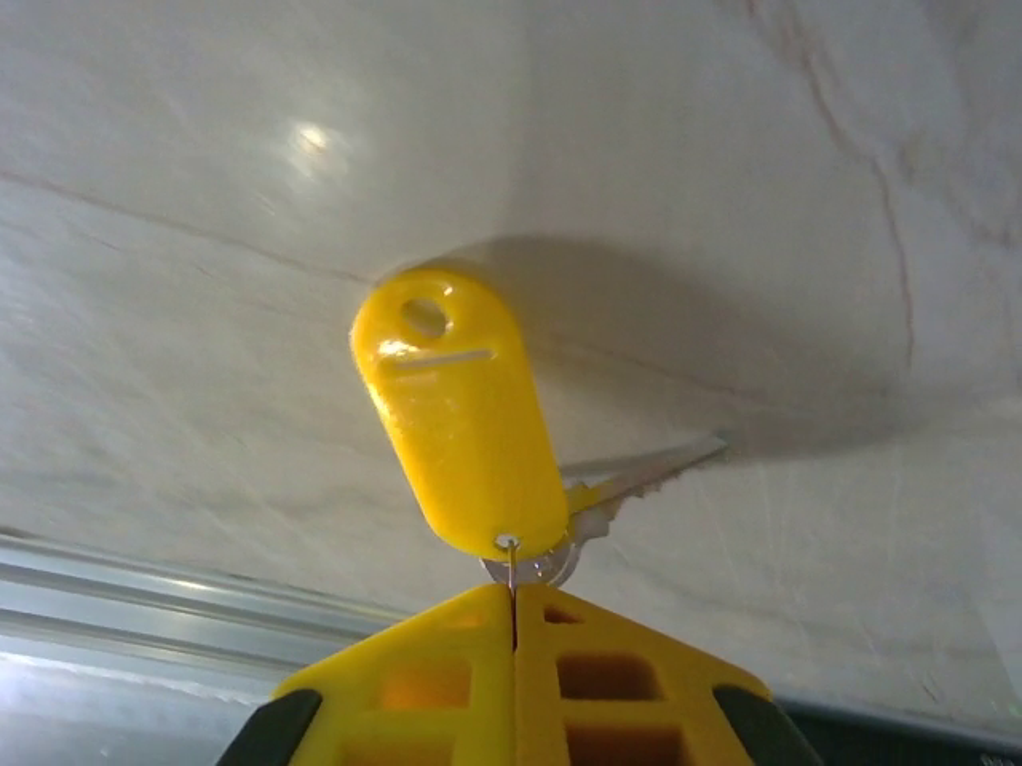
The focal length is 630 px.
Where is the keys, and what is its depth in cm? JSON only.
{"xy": [463, 425], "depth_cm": 8.3}
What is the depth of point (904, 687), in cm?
15.8
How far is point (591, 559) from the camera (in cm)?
12.2
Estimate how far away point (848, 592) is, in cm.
12.5
